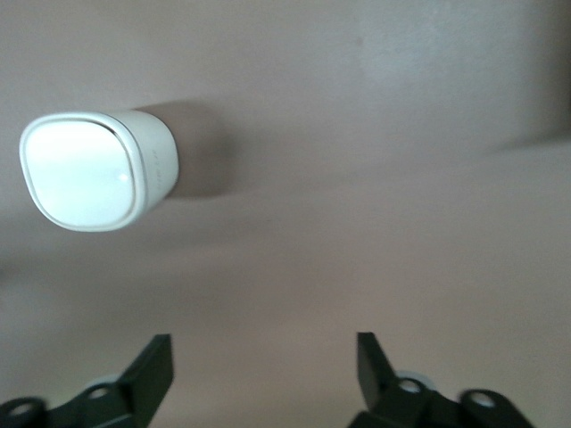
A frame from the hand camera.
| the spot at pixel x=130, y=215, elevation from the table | 5.2 inches |
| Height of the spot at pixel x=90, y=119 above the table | 5.4 inches |
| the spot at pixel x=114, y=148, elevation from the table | 5.4 inches |
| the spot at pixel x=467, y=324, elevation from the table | 0.0 inches |
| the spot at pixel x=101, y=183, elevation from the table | 5.4 inches |
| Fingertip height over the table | 13.8 inches |
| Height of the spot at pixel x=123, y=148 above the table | 5.3 inches |
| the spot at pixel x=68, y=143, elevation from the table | 5.4 inches |
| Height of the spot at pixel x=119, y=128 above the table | 5.3 inches |
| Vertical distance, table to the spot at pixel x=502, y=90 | 0.0 inches |
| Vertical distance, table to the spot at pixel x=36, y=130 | 5.5 inches |
